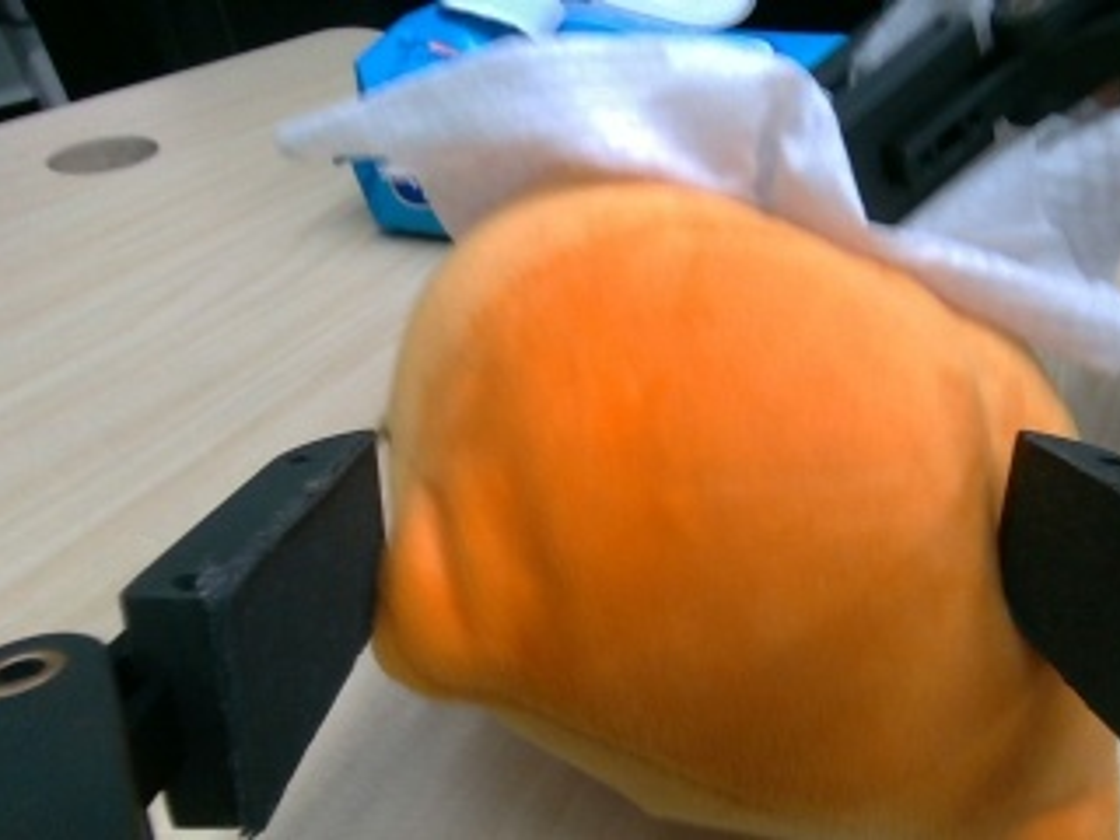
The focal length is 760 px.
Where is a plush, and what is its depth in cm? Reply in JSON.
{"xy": [708, 418], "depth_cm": 9.5}
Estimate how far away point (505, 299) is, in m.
0.103
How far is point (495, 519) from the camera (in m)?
0.092
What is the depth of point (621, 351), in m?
0.099
